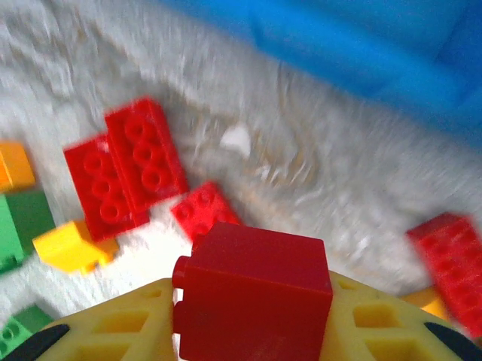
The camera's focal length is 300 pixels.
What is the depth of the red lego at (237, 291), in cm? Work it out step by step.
Physical span ≈ 3.6 cm
Edges: (184, 291), (332, 291)
Apparent span = 332 − 184 = 148 px
Distance from the camera = focal length × physical span ÷ apparent span = 300 × 3.6 ÷ 148 = 7.3 cm
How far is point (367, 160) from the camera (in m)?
0.18
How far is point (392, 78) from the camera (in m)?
0.13
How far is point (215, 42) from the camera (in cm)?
19.3
